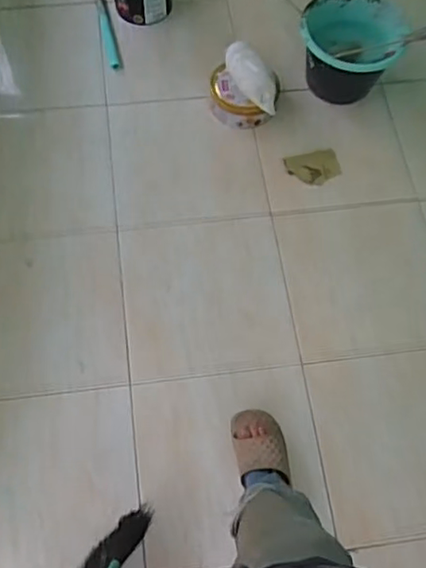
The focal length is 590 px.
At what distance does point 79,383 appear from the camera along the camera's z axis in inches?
51.47

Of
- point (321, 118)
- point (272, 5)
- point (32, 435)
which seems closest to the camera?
point (32, 435)

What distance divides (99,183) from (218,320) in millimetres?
509

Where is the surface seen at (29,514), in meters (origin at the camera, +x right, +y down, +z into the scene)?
(-0.369, 0.463, 1.182)

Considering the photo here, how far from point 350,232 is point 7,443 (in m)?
0.95

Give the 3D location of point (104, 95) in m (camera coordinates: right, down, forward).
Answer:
(-0.312, -0.542, 1.680)

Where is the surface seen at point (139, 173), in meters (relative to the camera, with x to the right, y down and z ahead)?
(-0.199, -0.298, 1.584)

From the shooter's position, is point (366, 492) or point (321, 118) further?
point (321, 118)

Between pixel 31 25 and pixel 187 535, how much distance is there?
5.160 feet

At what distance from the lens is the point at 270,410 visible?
1320 millimetres

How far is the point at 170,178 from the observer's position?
5.163 ft

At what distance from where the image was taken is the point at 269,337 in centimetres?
137.0

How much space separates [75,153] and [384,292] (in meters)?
0.90

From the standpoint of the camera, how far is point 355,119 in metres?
1.66

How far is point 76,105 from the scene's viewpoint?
168.4 centimetres

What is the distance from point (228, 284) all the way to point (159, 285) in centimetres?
16.7

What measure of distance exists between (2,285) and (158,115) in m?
0.64

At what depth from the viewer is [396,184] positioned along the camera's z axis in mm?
1565

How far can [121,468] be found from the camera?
1.26 metres

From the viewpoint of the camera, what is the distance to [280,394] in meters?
1.33

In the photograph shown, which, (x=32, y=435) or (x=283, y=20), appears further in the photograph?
(x=283, y=20)

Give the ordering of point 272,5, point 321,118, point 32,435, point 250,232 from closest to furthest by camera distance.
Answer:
point 32,435 < point 250,232 < point 321,118 < point 272,5
